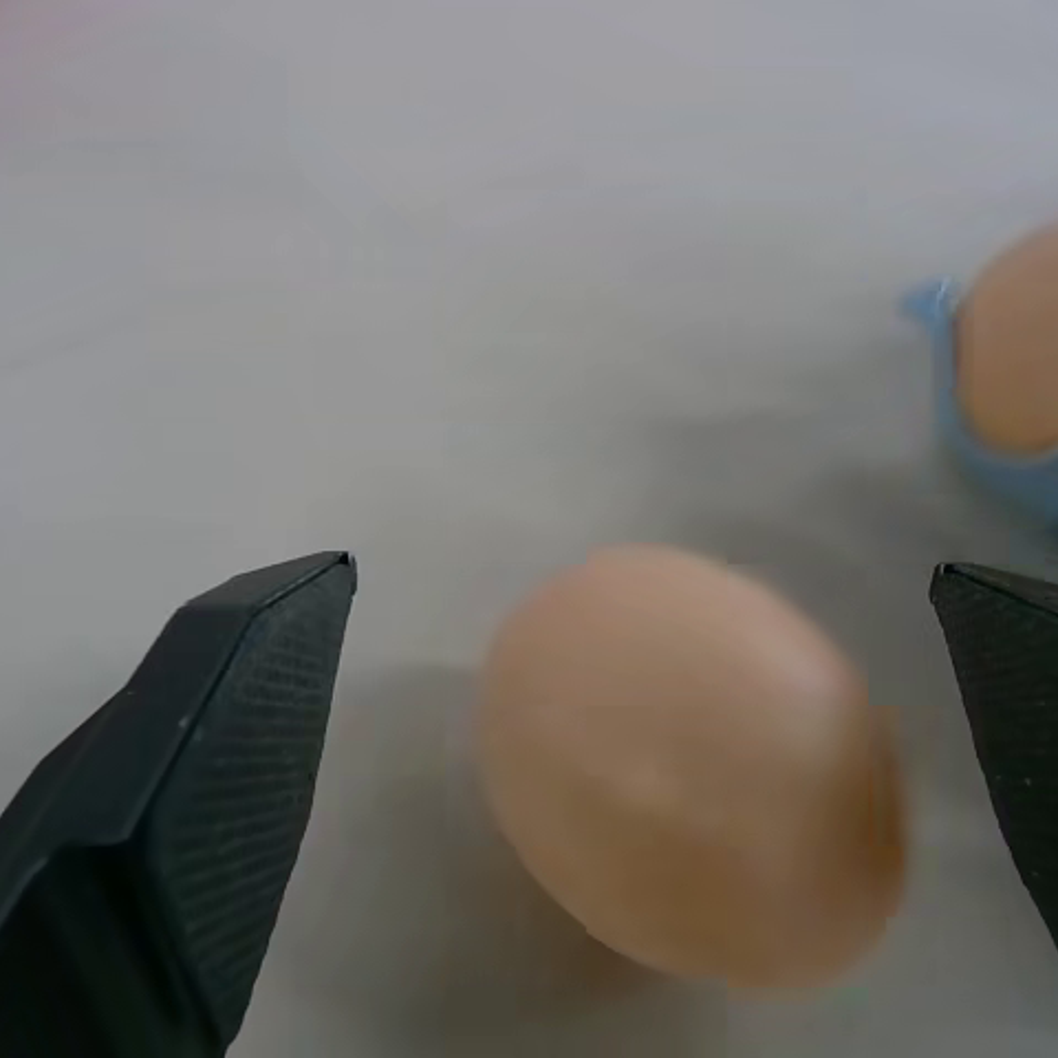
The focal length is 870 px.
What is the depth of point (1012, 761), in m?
0.08
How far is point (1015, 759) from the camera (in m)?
0.08
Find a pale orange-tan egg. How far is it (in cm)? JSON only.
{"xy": [691, 776], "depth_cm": 8.2}
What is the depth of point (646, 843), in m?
0.08
